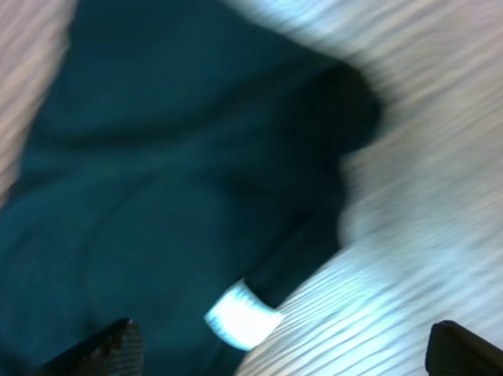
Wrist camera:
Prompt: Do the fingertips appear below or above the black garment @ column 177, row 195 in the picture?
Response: Below.

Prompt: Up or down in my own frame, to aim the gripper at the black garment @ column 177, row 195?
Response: Down.

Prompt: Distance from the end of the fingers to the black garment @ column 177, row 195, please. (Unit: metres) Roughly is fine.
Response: 0.16 metres.

